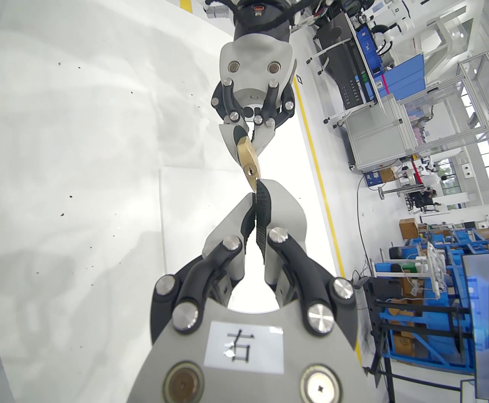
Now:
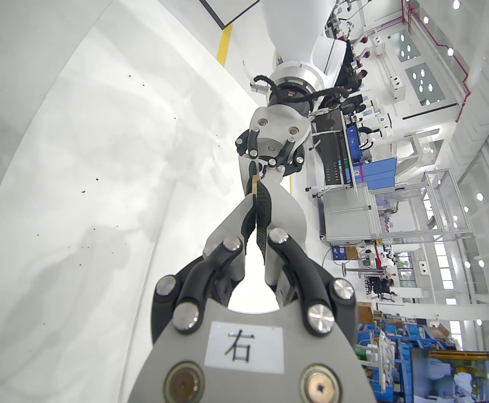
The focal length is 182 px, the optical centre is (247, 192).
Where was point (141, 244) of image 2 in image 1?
[147, 244]
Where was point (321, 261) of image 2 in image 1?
[355, 193]
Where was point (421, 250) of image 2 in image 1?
[463, 152]
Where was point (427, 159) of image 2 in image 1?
[458, 46]
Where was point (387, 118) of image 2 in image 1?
[403, 6]
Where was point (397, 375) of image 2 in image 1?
[449, 280]
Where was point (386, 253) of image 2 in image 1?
[424, 165]
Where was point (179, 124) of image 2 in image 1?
[142, 98]
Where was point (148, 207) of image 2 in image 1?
[140, 205]
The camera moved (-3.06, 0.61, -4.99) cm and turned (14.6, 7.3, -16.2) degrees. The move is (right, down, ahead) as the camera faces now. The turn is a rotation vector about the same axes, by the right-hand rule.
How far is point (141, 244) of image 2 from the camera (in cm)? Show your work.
Same point in image 1: (147, 244)
Lens distortion: small
Corrected for the turn = (147, 244) rotated by (-14.6, -7.3, 16.2) degrees = (82, 265)
Shift in x = 82 - 141 = -59 px
Pixels from centre = 82 - 247 = -165 px
Depth = (focal length · move right - pixels from centre · move ahead) / shift = (182 · (-3.06) - (-165) · (-4.99)) / (-59) = (-556.92 - 823.35) / (-59) = -1380.27 / (-59) = 23.4 cm
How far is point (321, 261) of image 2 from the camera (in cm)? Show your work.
Same point in image 1: (355, 193)
Lens distortion: small
Corrected for the turn = (355, 193) rotated by (-14.6, -7.3, 16.2) degrees = (320, 265)
Shift in y = 265 - 261 = 4 px, too small to triangulate
Depth by eye ≈ 301.0 cm
